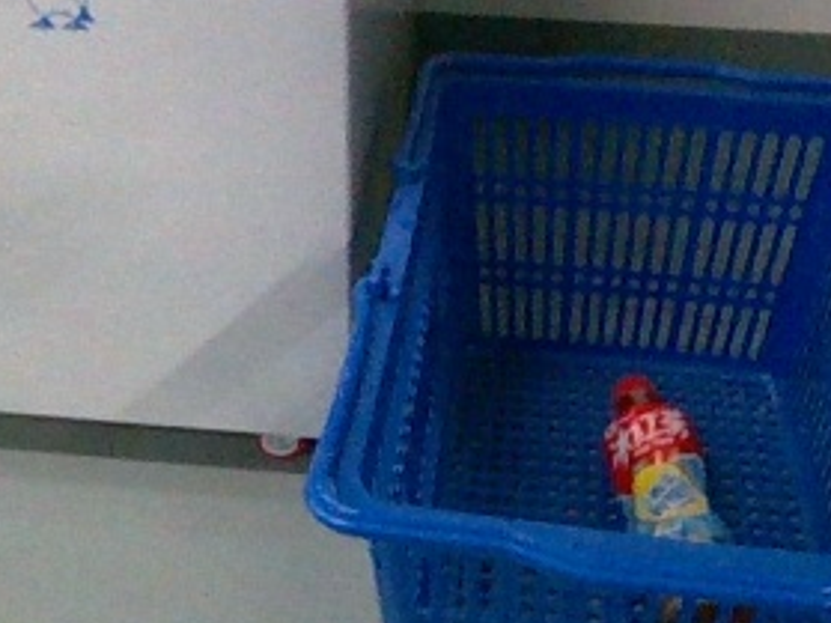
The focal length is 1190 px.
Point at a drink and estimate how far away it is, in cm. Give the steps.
Position in the image: (662, 460)
Endpoints: (612, 476), (701, 451)
Span in the image = sqrt((701 - 612)**2 + (476 - 451)**2) = 92 px
Physical span ~ 6.0 cm
Depth = focal length * physical span / span in the image = 1190 * 6.0 / 92 = 77.6 cm
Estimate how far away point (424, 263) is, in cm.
73.8
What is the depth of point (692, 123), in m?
0.84
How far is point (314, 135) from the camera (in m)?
0.67
